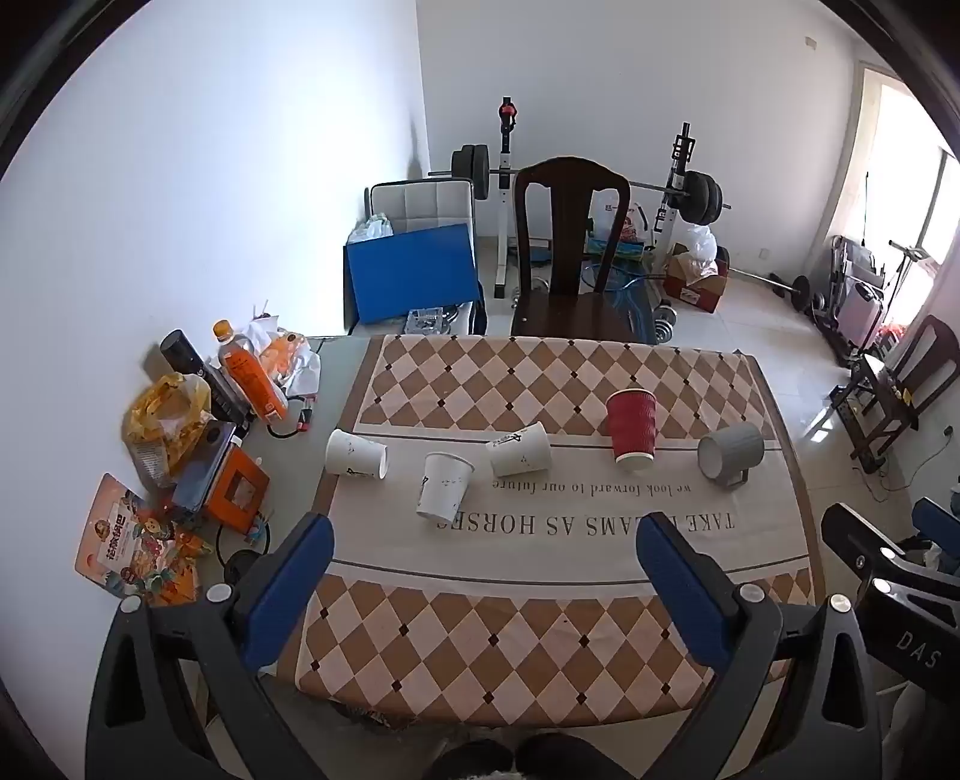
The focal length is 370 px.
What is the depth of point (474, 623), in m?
0.441
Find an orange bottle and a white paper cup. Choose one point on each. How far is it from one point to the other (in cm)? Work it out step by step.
Orange bottle: pixel (238, 359), depth ~ 51.2 cm
White paper cup: pixel (444, 483), depth ~ 50.9 cm
Gap in the image plane ~ 39.9 cm
Depth gap = 51.2 - 50.9 = 0.3 cm
Distance = sqrt(gap in the image plane**2 + depth gap**2) = sqrt(39.9**2 + 0.3**2) = 39.9 cm
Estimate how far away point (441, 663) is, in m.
0.405
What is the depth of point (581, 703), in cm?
35.9
